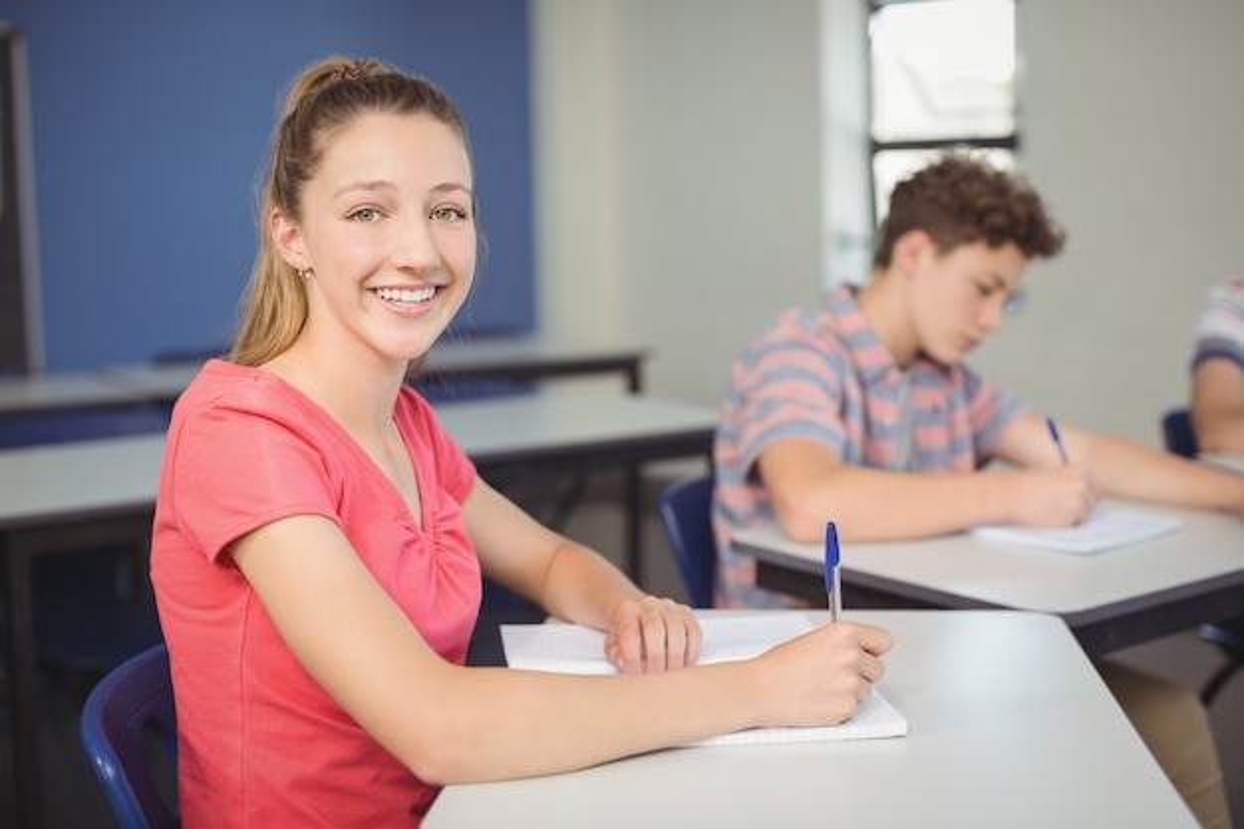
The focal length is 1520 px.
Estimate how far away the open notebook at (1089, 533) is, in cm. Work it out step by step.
Endpoints: (972, 534), (1180, 523)
True span: about 29.8 cm
Span in the image = sqrt((1180 - 972)^2 + (534 - 523)^2) = 208 px
Depth = focal length * true span / span in the image = 1520 * 29.8 / 208 = 217.8 cm
